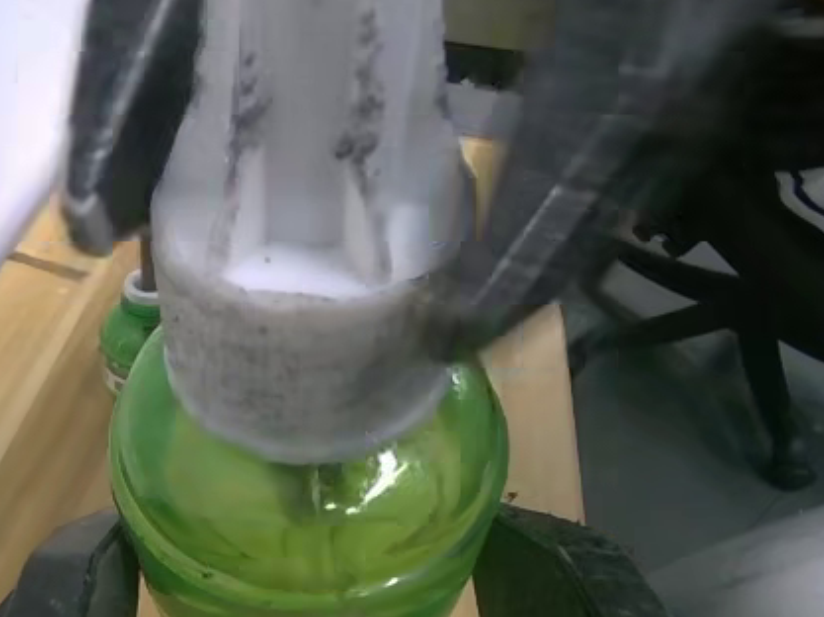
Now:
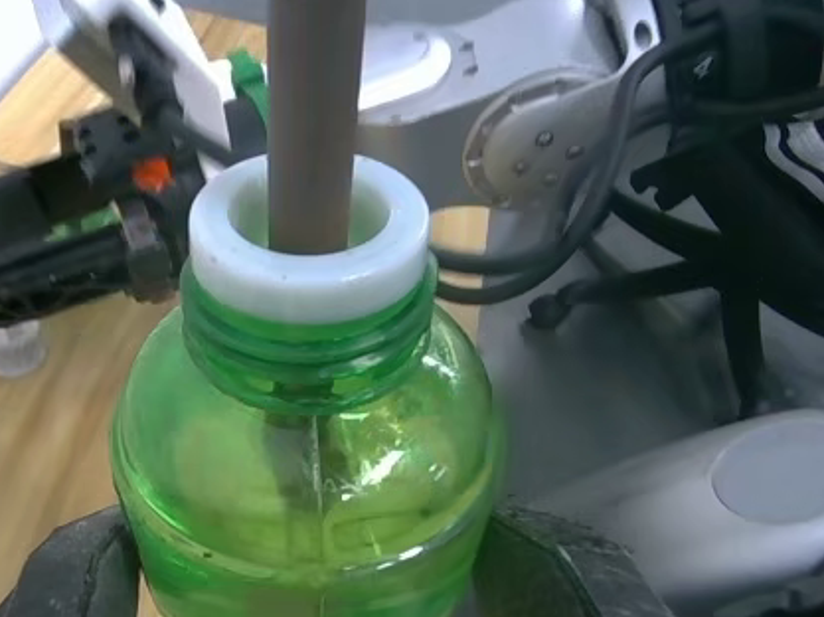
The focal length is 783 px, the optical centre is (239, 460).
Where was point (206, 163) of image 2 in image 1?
hidden
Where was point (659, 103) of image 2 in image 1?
moved
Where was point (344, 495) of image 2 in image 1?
moved
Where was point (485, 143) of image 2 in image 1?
moved
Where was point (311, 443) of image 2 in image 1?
moved
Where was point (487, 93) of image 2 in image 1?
moved
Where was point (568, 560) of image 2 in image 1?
on the gripper
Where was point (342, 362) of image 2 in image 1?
moved
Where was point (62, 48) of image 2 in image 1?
moved
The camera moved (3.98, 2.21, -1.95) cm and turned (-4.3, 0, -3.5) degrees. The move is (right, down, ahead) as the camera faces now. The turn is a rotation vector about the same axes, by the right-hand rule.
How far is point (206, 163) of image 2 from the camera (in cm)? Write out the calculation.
Match in image 1: hidden, so can't triangulate
Estimated depth ≈ 23.5 cm
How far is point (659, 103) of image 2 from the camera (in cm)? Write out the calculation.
Match in image 1: it moved, so can't triangulate
Estimated depth ≈ 24.9 cm
